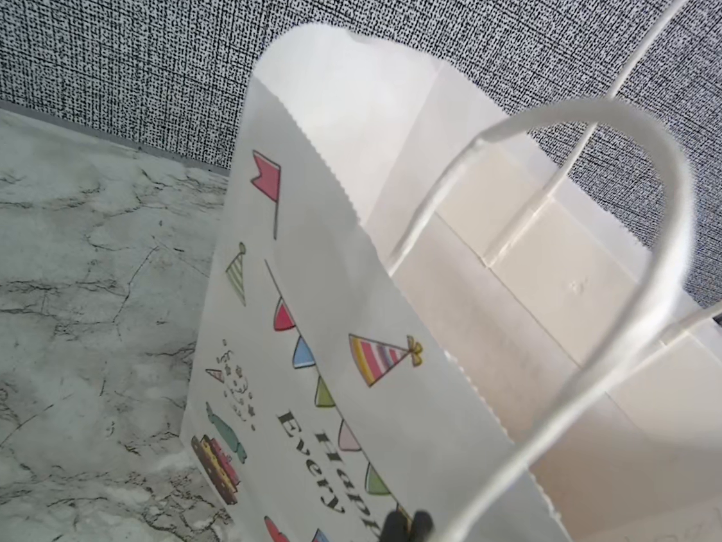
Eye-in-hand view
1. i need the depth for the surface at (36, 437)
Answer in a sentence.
Its depth is about 279 millimeters.
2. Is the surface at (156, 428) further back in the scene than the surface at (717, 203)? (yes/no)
No.
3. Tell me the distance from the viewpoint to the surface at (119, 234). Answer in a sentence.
I'd say 382 millimeters.
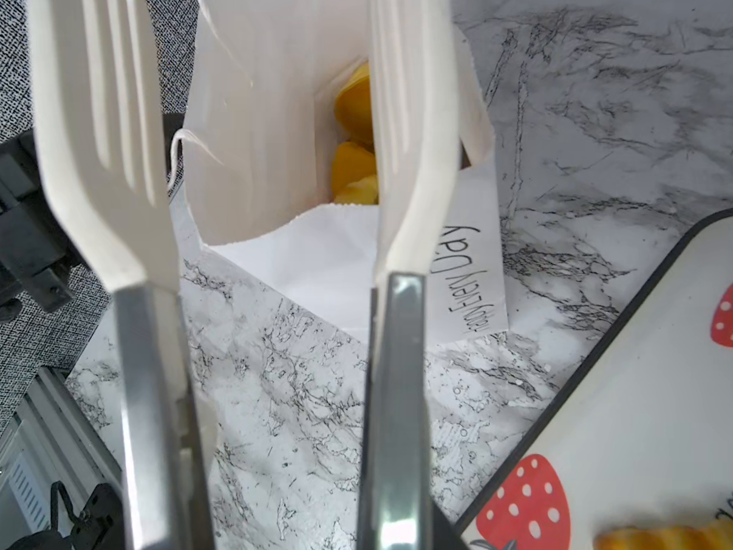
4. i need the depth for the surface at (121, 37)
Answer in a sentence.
Its depth is about 72 millimeters.
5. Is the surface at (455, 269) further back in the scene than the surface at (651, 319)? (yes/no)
No.
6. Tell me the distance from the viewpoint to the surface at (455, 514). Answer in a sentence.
I'd say 354 millimeters.
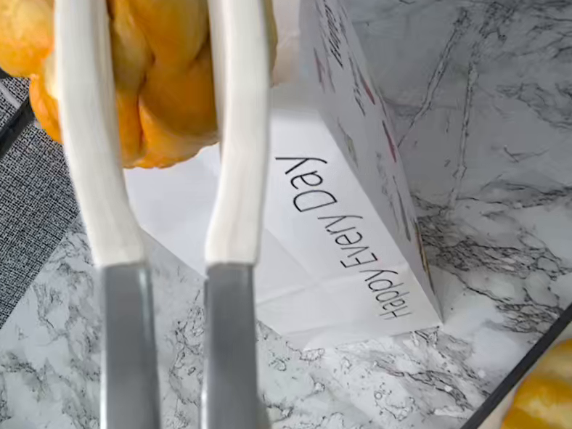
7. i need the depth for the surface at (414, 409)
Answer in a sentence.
Its depth is about 375 millimeters.
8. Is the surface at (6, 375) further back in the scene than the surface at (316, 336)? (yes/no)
Yes.
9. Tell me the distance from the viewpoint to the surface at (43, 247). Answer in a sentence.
I'd say 634 millimeters.
